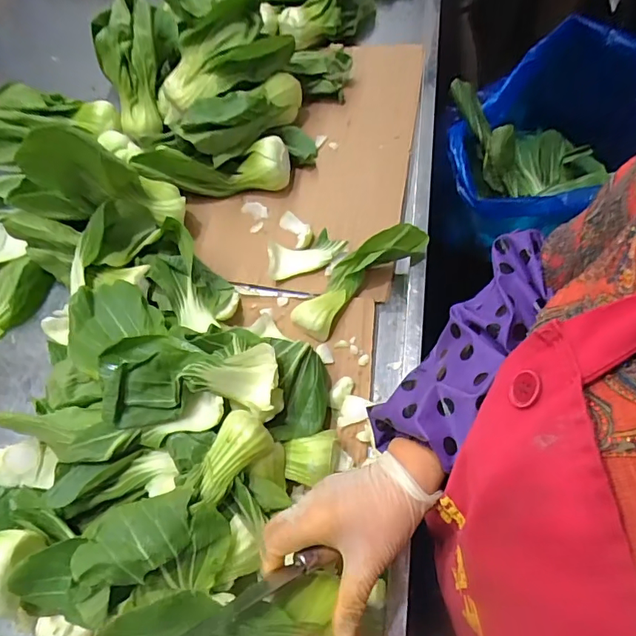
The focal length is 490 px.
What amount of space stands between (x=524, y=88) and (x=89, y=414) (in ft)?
2.52

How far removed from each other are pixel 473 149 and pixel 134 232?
53.2 centimetres

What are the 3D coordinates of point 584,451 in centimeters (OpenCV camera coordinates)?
(11.5, 5.8, 19.4)

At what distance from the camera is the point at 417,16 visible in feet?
2.77

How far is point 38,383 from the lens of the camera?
0.55 metres

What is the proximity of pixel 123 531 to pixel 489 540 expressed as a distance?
29.0cm

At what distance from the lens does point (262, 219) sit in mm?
632

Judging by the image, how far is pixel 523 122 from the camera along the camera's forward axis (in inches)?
33.50

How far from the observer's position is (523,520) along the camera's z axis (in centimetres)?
20.8

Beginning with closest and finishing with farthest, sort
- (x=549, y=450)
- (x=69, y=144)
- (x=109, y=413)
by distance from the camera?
(x=549, y=450), (x=109, y=413), (x=69, y=144)

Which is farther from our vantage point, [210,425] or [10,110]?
[10,110]

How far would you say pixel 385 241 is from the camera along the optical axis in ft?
1.78

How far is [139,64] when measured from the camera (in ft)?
2.18

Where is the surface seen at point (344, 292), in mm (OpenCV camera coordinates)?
(32, -24, 555)

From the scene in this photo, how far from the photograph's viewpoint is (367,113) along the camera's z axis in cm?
71.1

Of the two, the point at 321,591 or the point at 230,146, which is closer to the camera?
the point at 321,591

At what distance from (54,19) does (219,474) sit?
1055 millimetres

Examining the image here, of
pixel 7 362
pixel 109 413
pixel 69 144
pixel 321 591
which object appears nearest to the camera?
pixel 321 591

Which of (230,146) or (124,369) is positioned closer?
(124,369)

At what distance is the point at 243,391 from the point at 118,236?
0.806 ft

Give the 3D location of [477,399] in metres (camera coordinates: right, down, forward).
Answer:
(0.108, 0.056, 0.312)

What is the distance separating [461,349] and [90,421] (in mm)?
356

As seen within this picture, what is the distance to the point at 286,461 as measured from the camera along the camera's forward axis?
45.1 centimetres
